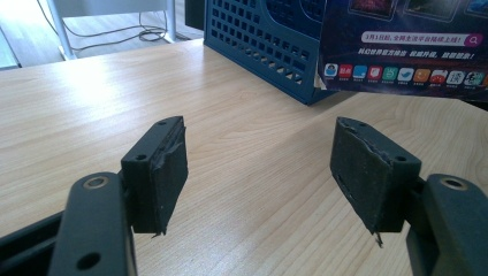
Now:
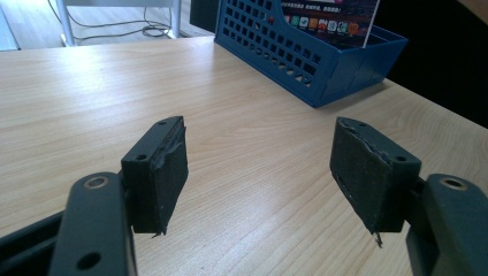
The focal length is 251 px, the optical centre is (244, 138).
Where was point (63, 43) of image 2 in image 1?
[62, 54]
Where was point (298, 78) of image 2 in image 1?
[289, 76]
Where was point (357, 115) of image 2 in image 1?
[352, 109]
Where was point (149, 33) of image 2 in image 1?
[145, 38]
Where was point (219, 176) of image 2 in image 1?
[208, 185]
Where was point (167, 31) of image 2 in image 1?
[163, 34]
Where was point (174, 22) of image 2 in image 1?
[169, 25]
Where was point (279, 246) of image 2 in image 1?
[270, 255]
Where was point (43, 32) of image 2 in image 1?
[41, 46]
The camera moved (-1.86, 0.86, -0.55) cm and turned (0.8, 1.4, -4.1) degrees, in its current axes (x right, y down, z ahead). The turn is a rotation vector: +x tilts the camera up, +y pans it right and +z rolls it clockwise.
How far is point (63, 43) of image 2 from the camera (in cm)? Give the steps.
Match in image 1: (62, 54)
Lens distortion: small
Corrected for the turn = (62, 54) rotated by (-0.8, -1.4, 4.1) degrees = (60, 43)
Parallax in x = 60 - 63 = -3 px, too small to triangulate
Estimated depth ≈ 158.2 cm
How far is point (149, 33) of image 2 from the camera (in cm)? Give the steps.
Match in image 1: (145, 38)
Lens distortion: small
Corrected for the turn = (145, 38) rotated by (-0.8, -1.4, 4.1) degrees = (146, 34)
Parallax in x = 146 - 149 = -3 px, too small to triangulate
Estimated depth ≈ 197.2 cm
